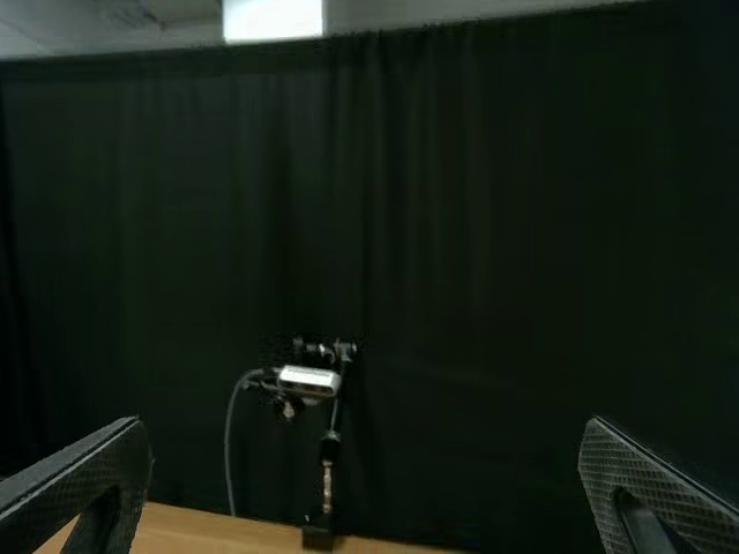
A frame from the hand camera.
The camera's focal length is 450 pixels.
How far is pixel (50,30) from me, looking through this camera? approx. 162.4 centimeters
Pixel (591,158) is how far from the camera? approx. 71.4 centimeters
quick q: pixel (616,140) under 100 centimeters from the cam? Return a boolean. true
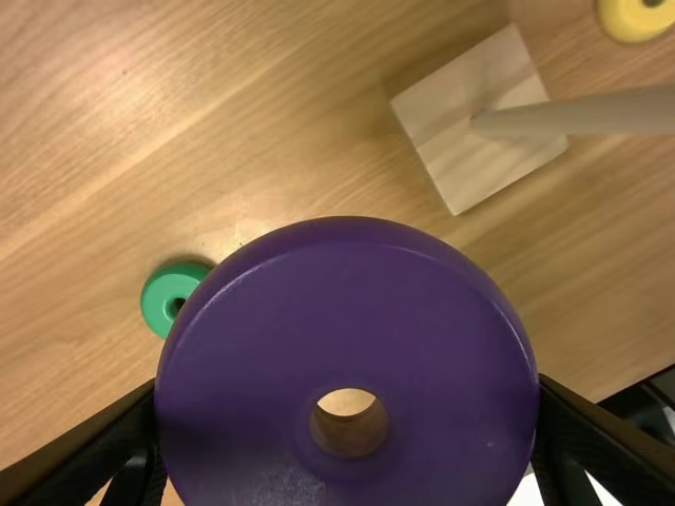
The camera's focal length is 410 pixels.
How far is pixel (294,353) from me, looking through this camera? approx. 7.3 centimeters
Pixel (133,372) is how far from the camera? approx. 30.9 centimeters
quick q: pixel (455,167) under 50 centimeters from the cam? Return a boolean. true
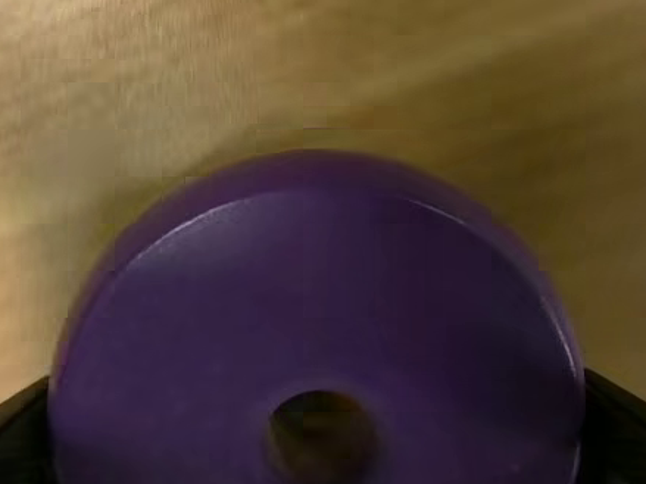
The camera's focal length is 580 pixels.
How far is pixel (206,118) from me, looking through this camera? approx. 9.5 centimeters
Pixel (567,28) is how far from the camera? approx. 9.5 centimeters
quick q: pixel (109,384) under 20 centimeters from the cam? Return a boolean. true
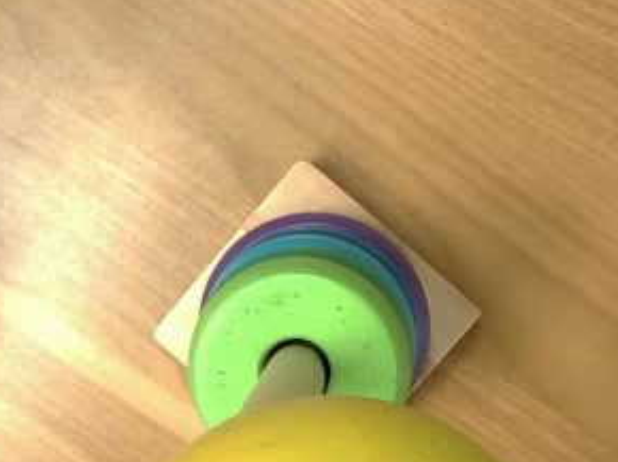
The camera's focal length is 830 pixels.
How far is the peg at (293,377) from me, looking through this camera? approx. 17.1 centimeters
Pixel (58,211) is how far from the camera? approx. 31.6 centimeters
quick q: pixel (491,328) under 14 centimeters from the cam? Return a boolean. false
